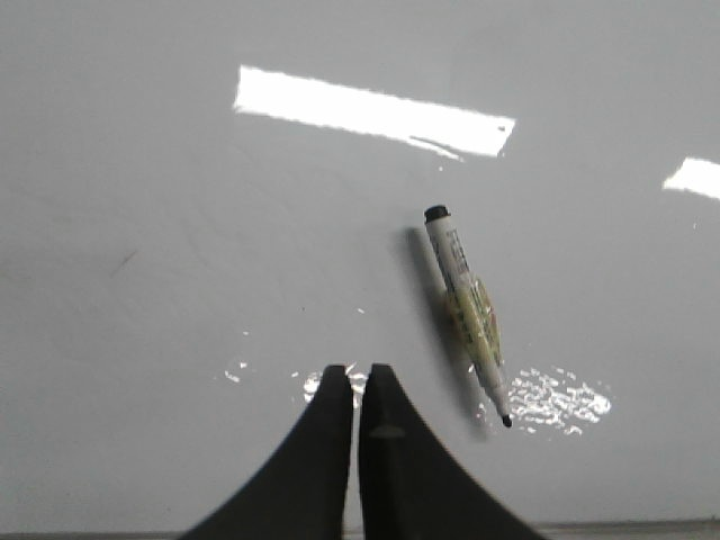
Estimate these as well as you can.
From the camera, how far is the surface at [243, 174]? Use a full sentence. The surface at [243, 174] has a depth from the camera of 0.300 metres.
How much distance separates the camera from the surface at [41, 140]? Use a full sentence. The distance between the lens and the surface at [41, 140] is 0.269 metres.
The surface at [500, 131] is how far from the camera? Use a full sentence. The camera is separated from the surface at [500, 131] by 0.360 metres.
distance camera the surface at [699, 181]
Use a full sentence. Judging by eye, the surface at [699, 181] is 0.410 metres from the camera.
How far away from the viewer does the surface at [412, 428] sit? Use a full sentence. Looking through the camera, the surface at [412, 428] is about 0.088 metres away.
